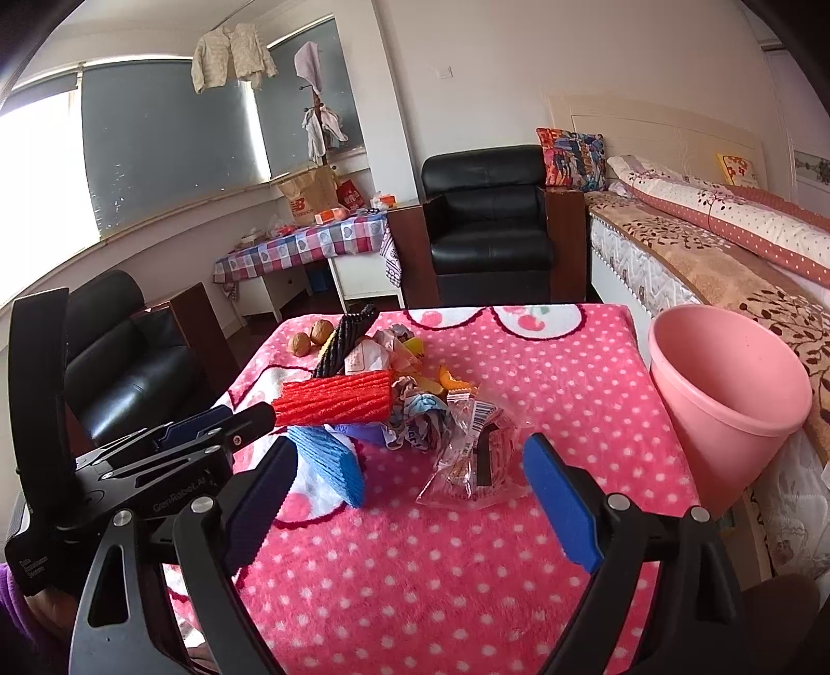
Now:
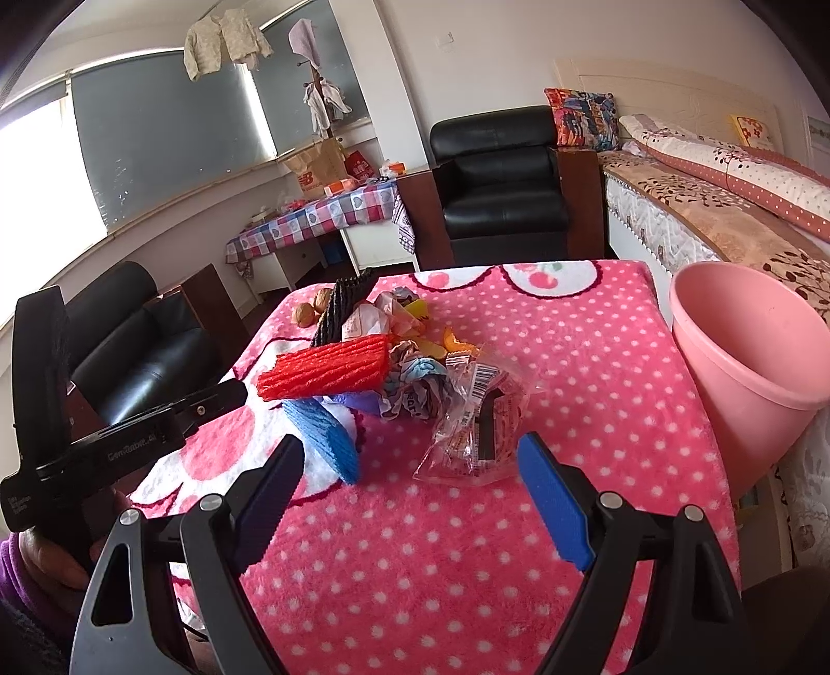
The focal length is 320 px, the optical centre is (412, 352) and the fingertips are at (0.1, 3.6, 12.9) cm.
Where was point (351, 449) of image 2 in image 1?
[358, 476]
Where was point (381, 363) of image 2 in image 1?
[389, 397]
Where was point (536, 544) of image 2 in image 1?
[530, 560]
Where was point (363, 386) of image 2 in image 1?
[373, 418]
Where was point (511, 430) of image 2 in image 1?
[504, 460]
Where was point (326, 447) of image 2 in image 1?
[336, 473]
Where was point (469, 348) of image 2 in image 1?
[467, 386]
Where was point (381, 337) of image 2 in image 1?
[385, 373]
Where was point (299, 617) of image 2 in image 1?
[309, 631]
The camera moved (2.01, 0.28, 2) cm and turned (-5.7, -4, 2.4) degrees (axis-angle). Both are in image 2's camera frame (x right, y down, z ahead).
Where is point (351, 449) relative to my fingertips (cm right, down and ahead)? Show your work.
Same point in image 1: (358, 476)
Lens distortion: small
Without the rotation = (358, 476) rotated by (5.7, 4, -2.4) degrees = (386, 441)
Shift in x = 386 - 351 = 35 px
Pixels from centre = 386 - 412 = -26 px
Depth = (focal length · move right - pixels from centre · move ahead) / shift = (320 · 2.01 - (-26) · 2) / 35 = (643.2 - (-52)) / 35 = 695.2 / 35 = 19.9 cm
Right of the camera ≈ -4.0 cm
Down from the camera ≈ 6.3 cm
From the fingertips = (right, down, depth) - fingertips = (-4.0, 6.3, 19.9) - (0.1, 3.6, 12.9) = (-4.1, 2.7, 7.0) cm
Is that point where the fingertips would close? no
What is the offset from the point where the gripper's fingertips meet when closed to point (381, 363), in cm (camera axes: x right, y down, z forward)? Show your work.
Same point in image 1: (389, 397)
Lens distortion: small
Without the rotation = (389, 397) rotated by (5.7, 4, -2.4) degrees = (413, 365)
Shift in x = 413 - 381 = 32 px
Pixels from centre = 413 - 412 = 1 px
Depth = (focal length · move right - pixels from centre · move ahead) / shift = (320 · 2.01 - 1 · 2) / 32 = (643.2 - 2) / 32 = 641.2 / 32 = 20.0 cm
Right of the camera = (x - centre x) · depth / focal length = (381 - 412) · 20.0 / 320 = -1.9 cm
Down from the camera = (y - centre y) · depth / focal length = (363 - 352) · 20.0 / 320 = 0.7 cm
From the fingertips = (right, down, depth) - fingertips = (-1.9, 0.7, 20.0) - (0.1, 3.6, 12.9) = (-2.0, -2.9, 7.1) cm
Is that point where the fingertips would close? no
